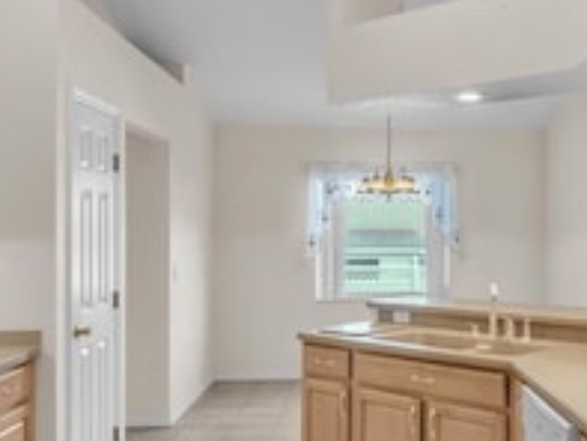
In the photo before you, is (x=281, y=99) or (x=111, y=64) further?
(x=281, y=99)

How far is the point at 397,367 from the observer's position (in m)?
3.65

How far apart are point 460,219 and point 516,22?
4.35 metres

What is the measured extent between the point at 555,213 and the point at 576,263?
81cm

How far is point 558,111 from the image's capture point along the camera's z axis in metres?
6.92

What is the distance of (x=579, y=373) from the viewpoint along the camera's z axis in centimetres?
279

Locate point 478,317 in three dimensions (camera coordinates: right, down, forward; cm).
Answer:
(97, 50, 404)

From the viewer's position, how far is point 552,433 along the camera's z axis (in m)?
2.43

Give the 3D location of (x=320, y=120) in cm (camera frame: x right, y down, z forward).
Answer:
(31, -94, 768)

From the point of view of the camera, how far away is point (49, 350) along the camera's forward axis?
3.85 metres

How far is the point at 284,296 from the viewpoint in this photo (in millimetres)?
7773

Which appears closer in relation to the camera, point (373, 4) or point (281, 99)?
point (373, 4)

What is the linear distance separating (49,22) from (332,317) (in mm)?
4489

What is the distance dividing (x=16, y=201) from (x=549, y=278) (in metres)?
4.98

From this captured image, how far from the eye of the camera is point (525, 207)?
7.59 meters

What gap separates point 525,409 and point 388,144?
16.7 ft

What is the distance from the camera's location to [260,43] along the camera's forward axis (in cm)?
605

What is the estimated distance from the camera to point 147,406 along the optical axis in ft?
20.1

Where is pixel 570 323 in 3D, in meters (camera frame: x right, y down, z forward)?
(1.27, 0.47, 3.48)

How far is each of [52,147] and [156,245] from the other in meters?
2.26
